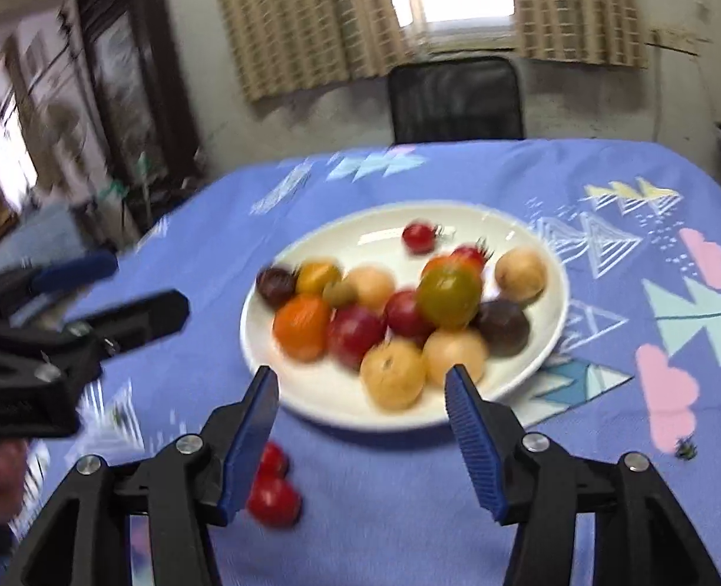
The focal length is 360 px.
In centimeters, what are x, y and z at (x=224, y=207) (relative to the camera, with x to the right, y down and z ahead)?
(-23.4, -14.6, 58.1)

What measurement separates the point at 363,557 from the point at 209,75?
69.13 inches

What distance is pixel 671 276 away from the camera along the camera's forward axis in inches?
9.42

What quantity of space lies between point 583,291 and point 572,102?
1.19 metres

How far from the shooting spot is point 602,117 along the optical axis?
3.290 ft

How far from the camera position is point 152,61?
1.14 meters

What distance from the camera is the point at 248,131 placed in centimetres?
147.2

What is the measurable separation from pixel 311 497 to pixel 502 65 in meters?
1.15

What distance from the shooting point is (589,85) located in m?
0.95

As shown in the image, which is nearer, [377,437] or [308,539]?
[308,539]

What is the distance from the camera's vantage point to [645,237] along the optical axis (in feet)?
0.93

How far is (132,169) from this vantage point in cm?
153.8

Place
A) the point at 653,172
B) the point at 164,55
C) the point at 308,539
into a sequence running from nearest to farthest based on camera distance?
the point at 308,539, the point at 653,172, the point at 164,55

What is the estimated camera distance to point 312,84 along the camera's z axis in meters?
1.23

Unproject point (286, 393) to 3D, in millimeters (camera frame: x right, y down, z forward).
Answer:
(-45, 62, 214)

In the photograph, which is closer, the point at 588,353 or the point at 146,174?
the point at 588,353

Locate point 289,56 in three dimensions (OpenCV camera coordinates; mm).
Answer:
(-274, -899, 1150)

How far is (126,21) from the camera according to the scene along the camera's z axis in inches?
40.58

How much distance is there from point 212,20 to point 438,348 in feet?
5.46

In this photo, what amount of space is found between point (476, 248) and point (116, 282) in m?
0.49

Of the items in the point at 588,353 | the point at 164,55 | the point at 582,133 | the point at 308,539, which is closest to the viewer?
the point at 308,539

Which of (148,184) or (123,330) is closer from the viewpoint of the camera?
(123,330)

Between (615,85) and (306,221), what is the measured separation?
4.161 ft
